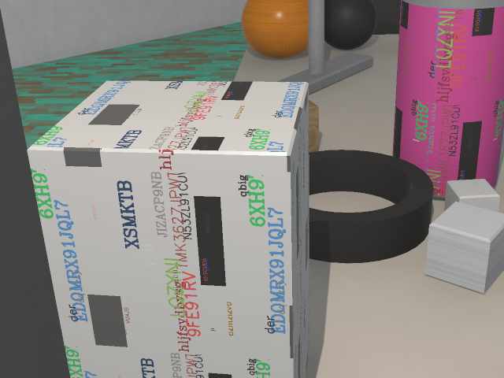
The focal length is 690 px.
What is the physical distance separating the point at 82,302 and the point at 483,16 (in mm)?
267

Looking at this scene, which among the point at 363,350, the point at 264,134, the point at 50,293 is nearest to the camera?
the point at 264,134

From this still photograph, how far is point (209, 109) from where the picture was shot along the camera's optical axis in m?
0.224

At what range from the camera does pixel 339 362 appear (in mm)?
290

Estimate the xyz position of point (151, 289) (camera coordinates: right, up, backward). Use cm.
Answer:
(-3.1, -3.1, -21.4)

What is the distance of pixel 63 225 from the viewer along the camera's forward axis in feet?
0.683

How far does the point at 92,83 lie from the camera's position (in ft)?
10.538

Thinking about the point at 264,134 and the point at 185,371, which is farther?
the point at 185,371

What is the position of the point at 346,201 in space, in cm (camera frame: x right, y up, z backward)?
(5.9, -0.8, -42.7)

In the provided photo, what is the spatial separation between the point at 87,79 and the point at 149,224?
3.194 metres

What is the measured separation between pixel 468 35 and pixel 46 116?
261.9 centimetres

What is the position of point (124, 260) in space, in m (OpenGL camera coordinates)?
(-0.039, -0.022, -0.210)

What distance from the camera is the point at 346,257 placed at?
1.181 ft

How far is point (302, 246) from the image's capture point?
0.798 ft

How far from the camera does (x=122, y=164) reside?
196mm

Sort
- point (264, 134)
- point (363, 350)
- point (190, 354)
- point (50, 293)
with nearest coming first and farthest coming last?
point (264, 134)
point (190, 354)
point (363, 350)
point (50, 293)

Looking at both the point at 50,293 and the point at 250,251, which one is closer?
the point at 250,251

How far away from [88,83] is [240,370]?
3.137m

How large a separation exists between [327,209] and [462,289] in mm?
106

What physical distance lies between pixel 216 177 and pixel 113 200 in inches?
1.27

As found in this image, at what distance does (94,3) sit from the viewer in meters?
3.671

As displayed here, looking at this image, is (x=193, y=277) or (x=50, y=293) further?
(x=50, y=293)

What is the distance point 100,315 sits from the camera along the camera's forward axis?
22.1 centimetres
